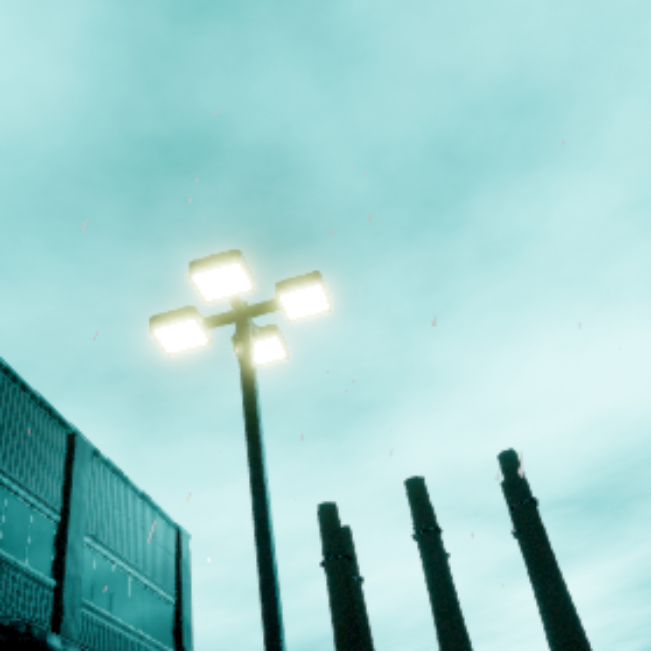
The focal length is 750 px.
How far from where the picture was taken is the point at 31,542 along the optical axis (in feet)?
64.9

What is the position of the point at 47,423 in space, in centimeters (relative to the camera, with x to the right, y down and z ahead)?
(-722, 235, 2148)

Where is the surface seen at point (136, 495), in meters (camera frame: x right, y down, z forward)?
(-5.91, 5.22, 26.26)

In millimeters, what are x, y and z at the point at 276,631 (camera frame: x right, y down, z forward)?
(-423, 3039, 8367)

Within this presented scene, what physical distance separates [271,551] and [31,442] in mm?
13450

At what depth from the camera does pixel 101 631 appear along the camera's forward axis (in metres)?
22.0

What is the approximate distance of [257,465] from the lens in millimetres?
9410

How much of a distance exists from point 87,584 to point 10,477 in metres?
4.54

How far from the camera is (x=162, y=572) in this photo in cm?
2702

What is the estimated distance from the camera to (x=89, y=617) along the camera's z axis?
21571 millimetres

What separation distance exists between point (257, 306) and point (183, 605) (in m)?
19.7

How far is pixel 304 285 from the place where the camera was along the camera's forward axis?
10.4m

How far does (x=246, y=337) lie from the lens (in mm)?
10463

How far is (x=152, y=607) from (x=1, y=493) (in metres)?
8.87

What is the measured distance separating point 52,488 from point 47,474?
39 centimetres

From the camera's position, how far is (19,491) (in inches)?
766

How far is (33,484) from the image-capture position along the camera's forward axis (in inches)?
794
